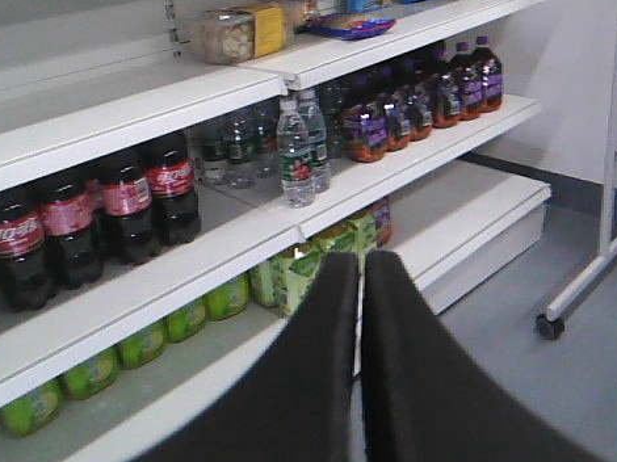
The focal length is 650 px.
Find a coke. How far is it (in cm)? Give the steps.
Pixel: (176, 222)
Edge pixels: (151, 191), (193, 184)
Apparent size = √((193 − 151)² + (191 − 184)²) = 43 px
True size ≈ 7.1 cm
Depth = focal length × true size / apparent size = 650 × 7.1 / 43 = 107.3 cm
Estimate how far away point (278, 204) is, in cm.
132.6
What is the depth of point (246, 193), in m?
1.381
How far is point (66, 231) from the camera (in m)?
1.041
